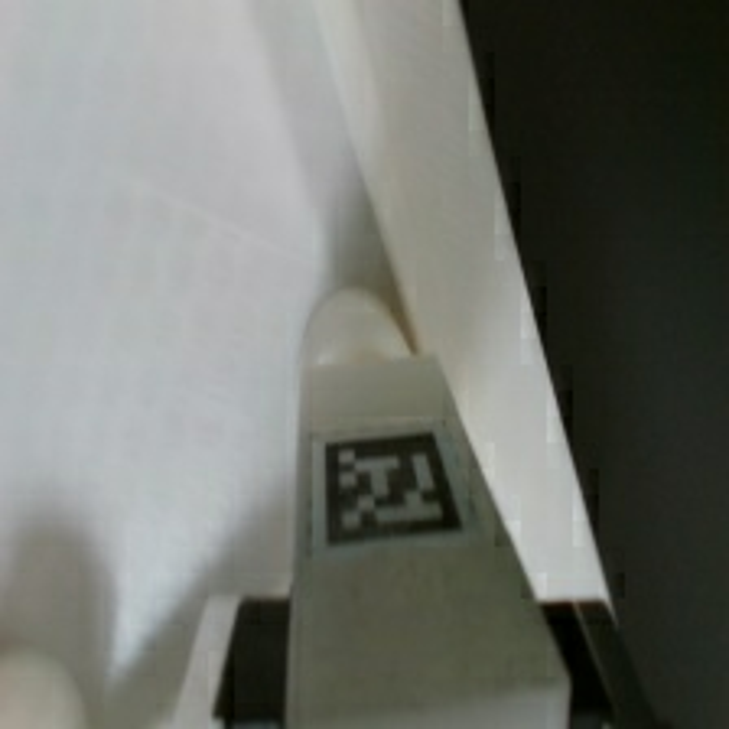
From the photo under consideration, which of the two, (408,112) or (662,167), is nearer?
(408,112)

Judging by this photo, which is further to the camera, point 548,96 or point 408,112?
point 548,96

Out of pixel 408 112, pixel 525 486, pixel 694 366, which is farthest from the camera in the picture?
pixel 694 366

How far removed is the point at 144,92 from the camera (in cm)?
13.1

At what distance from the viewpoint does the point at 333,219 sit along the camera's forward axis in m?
0.142

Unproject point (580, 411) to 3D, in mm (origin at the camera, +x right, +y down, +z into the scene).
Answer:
(68, 10, 165)

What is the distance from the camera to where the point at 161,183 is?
5.30 inches

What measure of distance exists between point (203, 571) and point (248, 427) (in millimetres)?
29

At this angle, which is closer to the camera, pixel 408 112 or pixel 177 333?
pixel 408 112

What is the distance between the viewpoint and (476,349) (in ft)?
0.418

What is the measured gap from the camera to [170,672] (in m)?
0.158

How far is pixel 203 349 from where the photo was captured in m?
0.143

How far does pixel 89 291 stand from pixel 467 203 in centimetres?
9.9

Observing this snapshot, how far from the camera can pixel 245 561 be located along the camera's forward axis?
155 mm

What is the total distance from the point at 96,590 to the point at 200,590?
2.9cm

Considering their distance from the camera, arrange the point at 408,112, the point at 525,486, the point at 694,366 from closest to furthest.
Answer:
the point at 408,112 → the point at 525,486 → the point at 694,366

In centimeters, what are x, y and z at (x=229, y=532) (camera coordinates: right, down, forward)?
(-4.2, 2.9, 15.3)

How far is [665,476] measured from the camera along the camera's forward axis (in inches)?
6.87

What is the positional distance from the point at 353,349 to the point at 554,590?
67 millimetres

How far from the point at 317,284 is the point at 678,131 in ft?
0.363

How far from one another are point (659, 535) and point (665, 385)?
3.1cm

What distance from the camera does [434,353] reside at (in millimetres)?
126

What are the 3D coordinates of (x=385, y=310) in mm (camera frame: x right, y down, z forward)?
(5, -8, 147)
